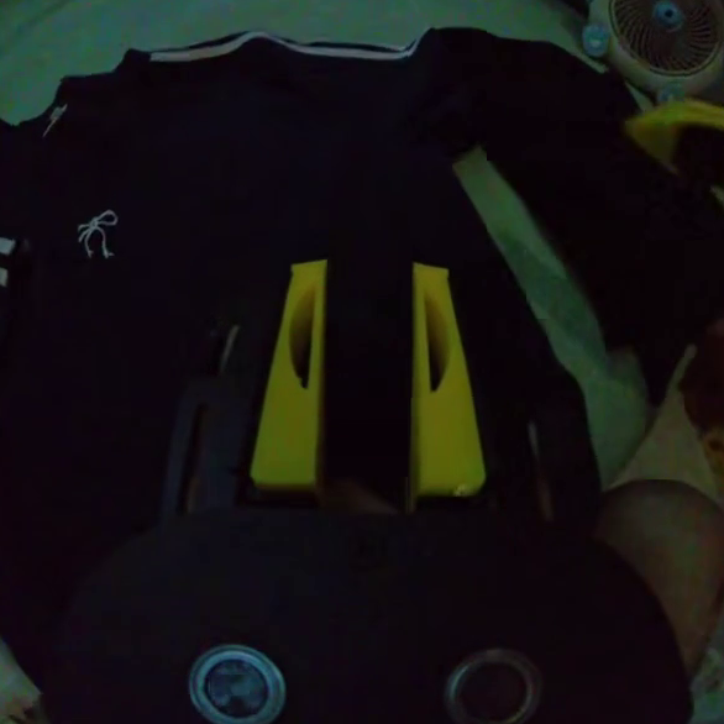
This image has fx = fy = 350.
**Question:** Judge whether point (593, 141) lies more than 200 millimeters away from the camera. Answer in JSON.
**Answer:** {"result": true}

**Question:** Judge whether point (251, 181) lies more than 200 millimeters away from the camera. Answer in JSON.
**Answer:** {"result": true}

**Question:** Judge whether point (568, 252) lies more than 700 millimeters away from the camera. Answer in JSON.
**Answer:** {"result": false}

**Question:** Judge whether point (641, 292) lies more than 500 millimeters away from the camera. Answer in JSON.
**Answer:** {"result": false}

